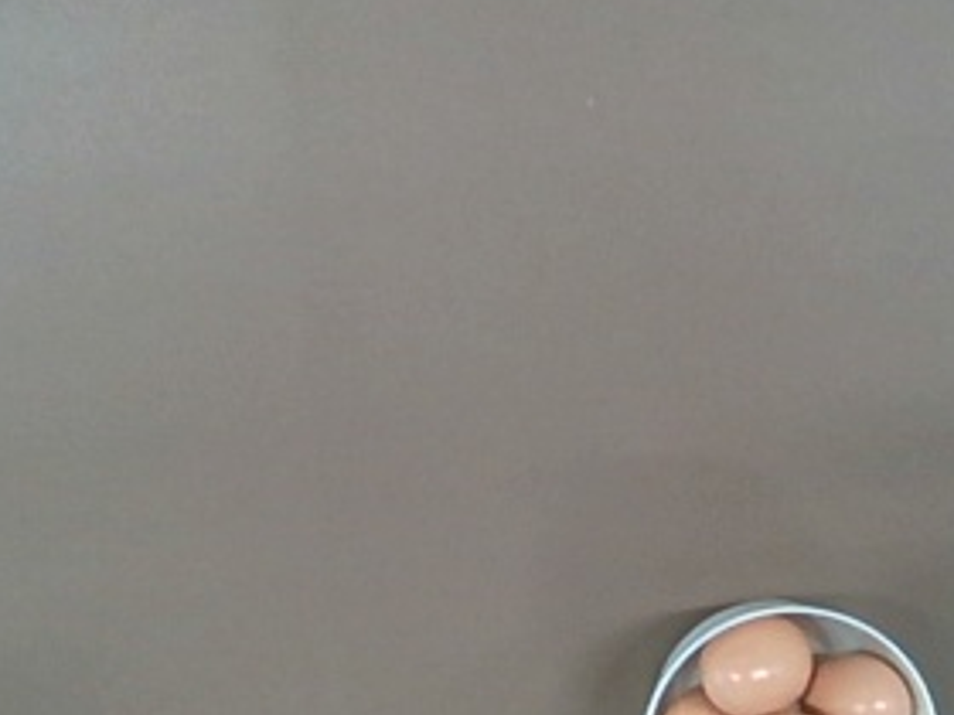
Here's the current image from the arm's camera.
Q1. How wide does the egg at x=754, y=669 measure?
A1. 4.6 cm

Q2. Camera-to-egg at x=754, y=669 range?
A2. 51.2 cm

